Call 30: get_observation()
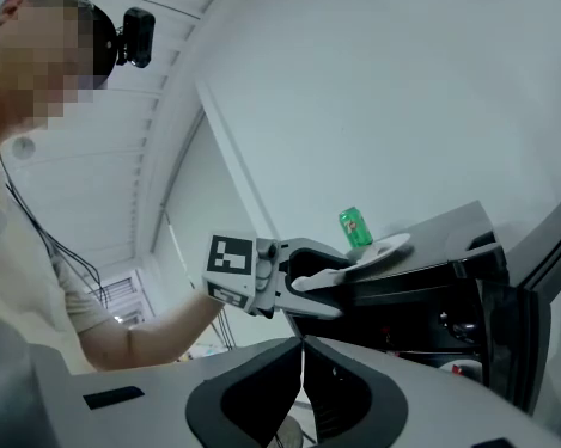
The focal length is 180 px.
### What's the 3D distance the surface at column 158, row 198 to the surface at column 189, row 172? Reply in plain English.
Roughly 101 cm.

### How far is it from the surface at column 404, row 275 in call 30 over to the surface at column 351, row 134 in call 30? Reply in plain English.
Around 55 cm.

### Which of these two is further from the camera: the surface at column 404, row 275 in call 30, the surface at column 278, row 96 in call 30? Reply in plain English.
The surface at column 278, row 96 in call 30 is further.

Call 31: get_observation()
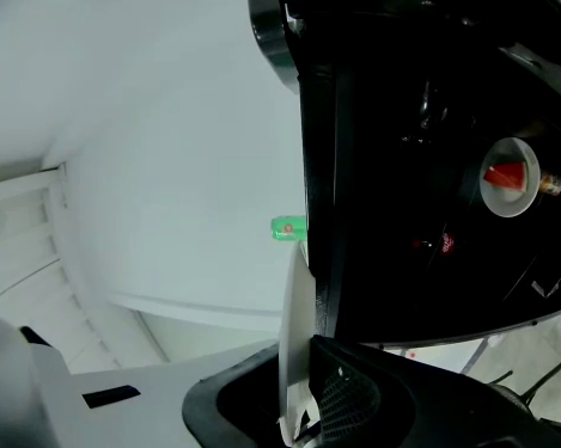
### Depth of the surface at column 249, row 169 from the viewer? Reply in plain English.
About 55 cm.

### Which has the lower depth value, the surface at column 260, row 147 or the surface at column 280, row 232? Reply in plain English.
Going with the surface at column 280, row 232.

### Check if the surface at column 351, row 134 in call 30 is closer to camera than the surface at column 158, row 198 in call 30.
yes

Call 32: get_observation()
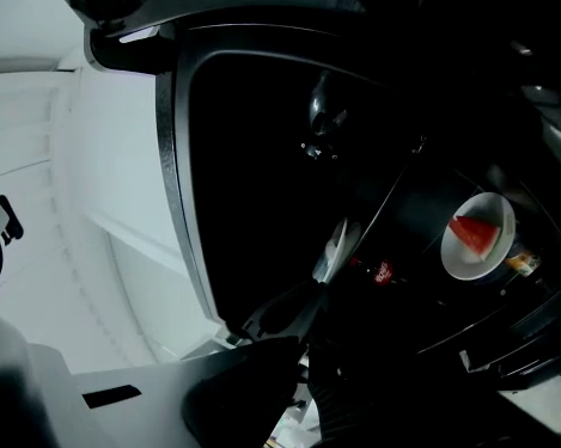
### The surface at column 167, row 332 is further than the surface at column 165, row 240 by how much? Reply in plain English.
Something like 83 cm.

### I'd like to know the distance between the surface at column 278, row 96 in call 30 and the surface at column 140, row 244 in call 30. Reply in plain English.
roughly 389 cm

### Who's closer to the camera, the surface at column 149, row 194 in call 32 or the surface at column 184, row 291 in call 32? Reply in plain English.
The surface at column 149, row 194 in call 32 is nearer.

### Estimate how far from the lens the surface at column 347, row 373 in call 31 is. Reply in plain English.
The depth is 6 cm.

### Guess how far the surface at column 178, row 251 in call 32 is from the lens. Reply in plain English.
Its depth is about 78 cm.

